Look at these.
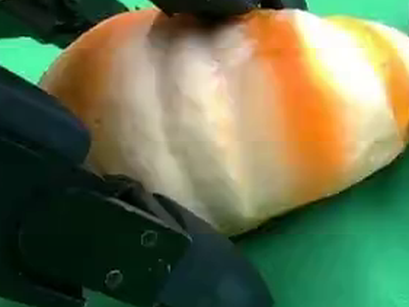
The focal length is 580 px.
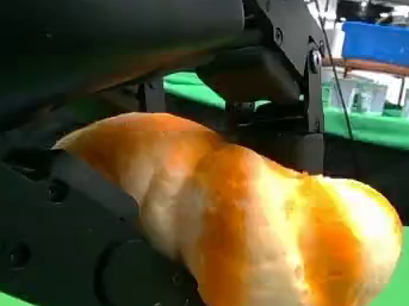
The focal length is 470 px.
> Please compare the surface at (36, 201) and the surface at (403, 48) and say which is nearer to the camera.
the surface at (36, 201)
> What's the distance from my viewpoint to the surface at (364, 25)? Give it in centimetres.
91.2 centimeters
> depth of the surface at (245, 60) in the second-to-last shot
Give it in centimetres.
12.0 centimeters
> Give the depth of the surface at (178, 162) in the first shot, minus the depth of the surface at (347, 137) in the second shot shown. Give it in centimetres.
-70.7 centimeters
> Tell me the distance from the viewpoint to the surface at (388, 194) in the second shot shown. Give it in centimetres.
84.1 centimeters
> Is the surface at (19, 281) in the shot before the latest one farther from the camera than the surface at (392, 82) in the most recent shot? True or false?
false
